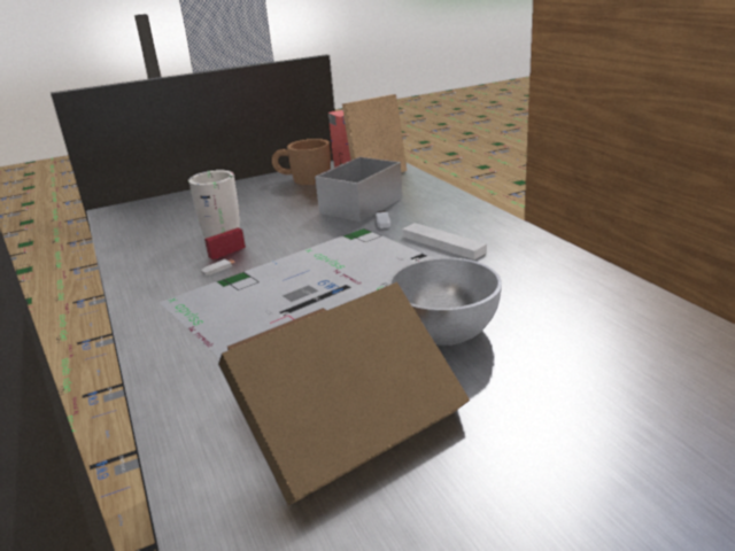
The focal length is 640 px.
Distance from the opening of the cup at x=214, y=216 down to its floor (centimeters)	8.1
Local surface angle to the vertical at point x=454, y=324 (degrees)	9
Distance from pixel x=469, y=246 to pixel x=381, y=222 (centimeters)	14.9
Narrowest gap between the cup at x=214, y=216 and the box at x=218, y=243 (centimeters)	3.3
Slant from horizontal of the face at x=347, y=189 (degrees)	90
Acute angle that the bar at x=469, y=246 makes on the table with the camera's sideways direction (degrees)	46
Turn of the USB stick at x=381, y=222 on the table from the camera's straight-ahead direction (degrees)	2
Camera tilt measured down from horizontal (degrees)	27
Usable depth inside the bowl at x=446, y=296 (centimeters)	5.2
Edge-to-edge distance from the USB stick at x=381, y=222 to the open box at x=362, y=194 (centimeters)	0.8
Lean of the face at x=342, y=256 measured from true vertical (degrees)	90
